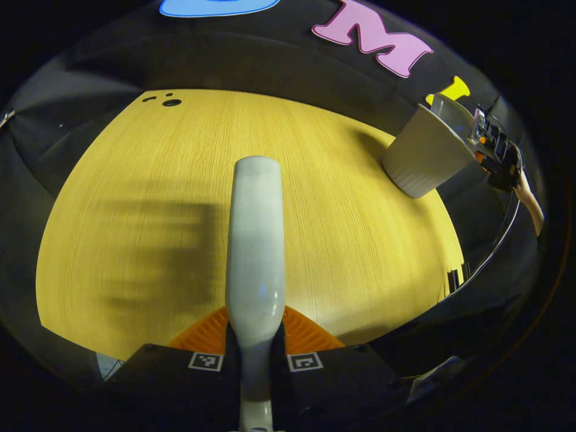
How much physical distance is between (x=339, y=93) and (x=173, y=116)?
52.7 centimetres

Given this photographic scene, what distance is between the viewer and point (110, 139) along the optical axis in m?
0.244

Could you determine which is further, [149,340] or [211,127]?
[211,127]

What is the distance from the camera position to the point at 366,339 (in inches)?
9.09

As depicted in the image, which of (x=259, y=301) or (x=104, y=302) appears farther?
(x=104, y=302)

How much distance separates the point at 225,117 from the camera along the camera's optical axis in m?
0.382

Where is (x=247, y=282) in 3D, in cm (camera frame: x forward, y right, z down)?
(10.2, -2.2, 4.3)

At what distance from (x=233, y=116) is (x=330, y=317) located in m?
0.500

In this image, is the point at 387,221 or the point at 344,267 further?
the point at 387,221

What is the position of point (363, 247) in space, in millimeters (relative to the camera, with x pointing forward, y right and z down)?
(316, 135, 61)

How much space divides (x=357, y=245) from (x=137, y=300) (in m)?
0.338

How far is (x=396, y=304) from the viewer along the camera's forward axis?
28.3cm

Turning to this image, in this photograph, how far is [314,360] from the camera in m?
0.064

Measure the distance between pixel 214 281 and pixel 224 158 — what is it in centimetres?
23.2

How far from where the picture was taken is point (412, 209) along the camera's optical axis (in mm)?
447

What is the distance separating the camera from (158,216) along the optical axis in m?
0.218

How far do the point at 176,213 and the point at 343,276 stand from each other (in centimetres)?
26.7

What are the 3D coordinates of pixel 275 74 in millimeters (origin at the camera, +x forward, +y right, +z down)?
(436, -9, -489)

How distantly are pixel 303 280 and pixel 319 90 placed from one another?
24.83 inches

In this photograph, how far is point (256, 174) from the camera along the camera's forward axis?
13.4 centimetres

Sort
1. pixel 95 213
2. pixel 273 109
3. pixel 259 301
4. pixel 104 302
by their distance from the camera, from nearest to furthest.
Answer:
1. pixel 259 301
2. pixel 104 302
3. pixel 95 213
4. pixel 273 109

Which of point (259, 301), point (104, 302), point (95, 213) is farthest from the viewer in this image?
point (95, 213)

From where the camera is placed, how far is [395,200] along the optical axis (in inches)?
16.92
